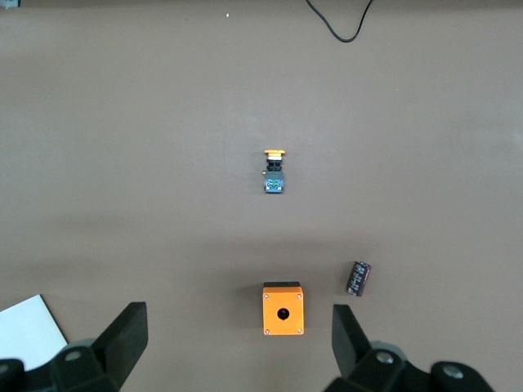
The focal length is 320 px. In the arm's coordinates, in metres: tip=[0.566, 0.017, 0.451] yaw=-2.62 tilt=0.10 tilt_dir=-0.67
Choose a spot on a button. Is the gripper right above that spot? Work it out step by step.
Button: pixel (276, 171)
Spot straight below the gripper: (264, 222)
Offset right in the image ≈ 0.024 m
Offset up in the image ≈ 0.098 m
Image right, in the arm's axes = (cos(yaw), sin(yaw)) = (cos(-2.62), sin(-2.62)) = (-0.867, -0.498)
Image up, in the arm's axes = (-sin(yaw), cos(yaw)) = (0.498, -0.867)
Move = offset right · image right + offset up · image up = 0.024 · (-0.867, -0.498) + 0.098 · (0.498, -0.867) = (0.028, -0.097) m
Target = tip + move = (0.566, 0.017) + (0.028, -0.097) = (0.594, -0.080) m
Length of the move = √(0.028² + (-0.097)²) = 0.101 m
Lined up (within 0.02 m)? 0.101 ≥ 0.02, so no
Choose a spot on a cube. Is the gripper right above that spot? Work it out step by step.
Cube: pixel (283, 309)
Spot straight below the gripper: (264, 222)
Offset right in the image ≈ 0.033 m
Offset up in the image ≈ -0.152 m
Image right, in the arm's axes = (cos(yaw), sin(yaw)) = (cos(-2.62), sin(-2.62)) = (-0.867, -0.498)
Image up, in the arm's axes = (-sin(yaw), cos(yaw)) = (0.498, -0.867)
Move = offset right · image right + offset up · image up = 0.033 · (-0.867, -0.498) + (-0.152) · (0.498, -0.867) = (-0.104, 0.115) m
Target = tip + move = (0.566, 0.017) + (-0.104, 0.115) = (0.462, 0.132) m
Length of the move = √((-0.104)² + 0.115²) = 0.155 m
Lined up (within 0.02 m)? 0.155 ≥ 0.02, so no
